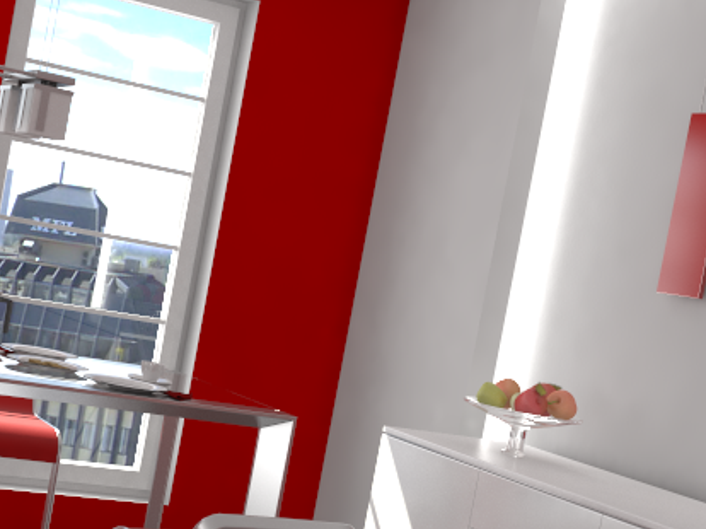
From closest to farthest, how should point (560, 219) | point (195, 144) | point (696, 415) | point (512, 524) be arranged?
point (512, 524)
point (696, 415)
point (560, 219)
point (195, 144)

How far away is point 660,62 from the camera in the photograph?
5399 millimetres

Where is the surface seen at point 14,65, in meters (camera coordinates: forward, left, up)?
(5.82, 1.31, 0.77)

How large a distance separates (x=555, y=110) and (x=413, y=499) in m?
1.70

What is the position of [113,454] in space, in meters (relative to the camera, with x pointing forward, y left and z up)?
(6.18, 0.99, -0.79)

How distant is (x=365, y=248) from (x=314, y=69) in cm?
79

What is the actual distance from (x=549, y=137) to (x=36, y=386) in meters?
2.94

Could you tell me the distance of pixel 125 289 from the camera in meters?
6.14

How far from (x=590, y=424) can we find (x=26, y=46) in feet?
8.43

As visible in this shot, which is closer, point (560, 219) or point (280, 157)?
point (560, 219)

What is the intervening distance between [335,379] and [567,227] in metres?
1.35

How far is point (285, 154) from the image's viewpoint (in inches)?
248

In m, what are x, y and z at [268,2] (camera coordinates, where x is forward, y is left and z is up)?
(6.21, 0.35, 1.07)

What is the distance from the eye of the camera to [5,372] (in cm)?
354

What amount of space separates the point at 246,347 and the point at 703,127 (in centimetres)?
215

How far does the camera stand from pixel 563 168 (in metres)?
5.77

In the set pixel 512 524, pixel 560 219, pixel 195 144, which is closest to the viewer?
pixel 512 524

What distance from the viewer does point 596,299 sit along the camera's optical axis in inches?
216

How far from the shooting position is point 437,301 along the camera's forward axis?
5.97 meters

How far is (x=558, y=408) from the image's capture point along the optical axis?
5.01m

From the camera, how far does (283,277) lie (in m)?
6.35

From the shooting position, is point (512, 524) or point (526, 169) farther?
point (526, 169)
